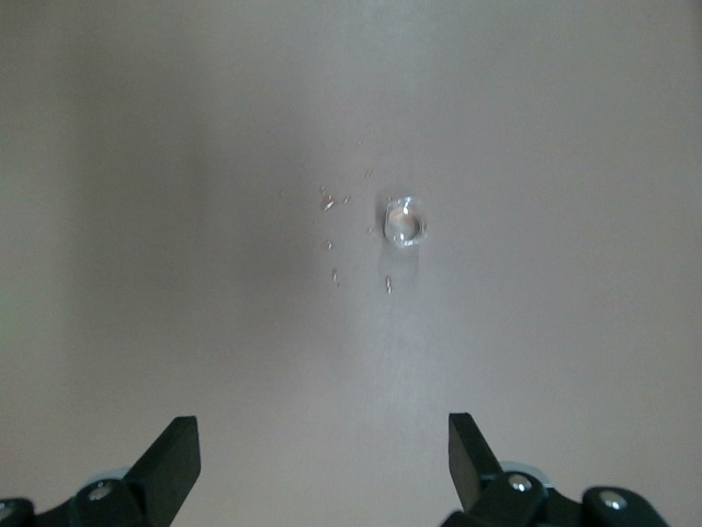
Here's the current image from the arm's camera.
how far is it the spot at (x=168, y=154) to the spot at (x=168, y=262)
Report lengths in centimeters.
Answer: 13.5 centimeters
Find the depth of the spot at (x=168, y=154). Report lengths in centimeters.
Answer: 52.2 centimeters
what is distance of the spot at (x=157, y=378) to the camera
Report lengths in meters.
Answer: 0.508 meters
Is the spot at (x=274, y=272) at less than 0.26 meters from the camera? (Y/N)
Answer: N
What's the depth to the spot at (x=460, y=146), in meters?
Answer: 0.523 meters
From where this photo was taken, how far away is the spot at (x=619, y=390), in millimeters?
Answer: 509 millimeters
